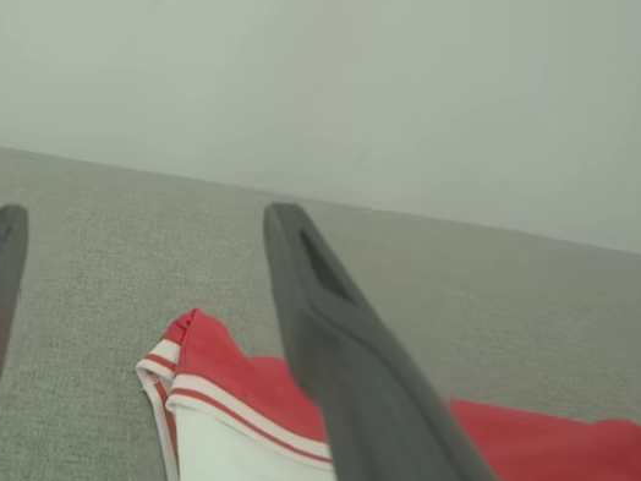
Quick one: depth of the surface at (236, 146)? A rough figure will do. roughly 670 millimeters
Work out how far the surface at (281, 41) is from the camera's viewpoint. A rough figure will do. roughly 629 millimeters
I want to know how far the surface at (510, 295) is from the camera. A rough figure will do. roughly 459 millimeters
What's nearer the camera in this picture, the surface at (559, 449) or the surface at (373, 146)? the surface at (559, 449)
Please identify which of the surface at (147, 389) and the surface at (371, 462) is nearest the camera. the surface at (371, 462)
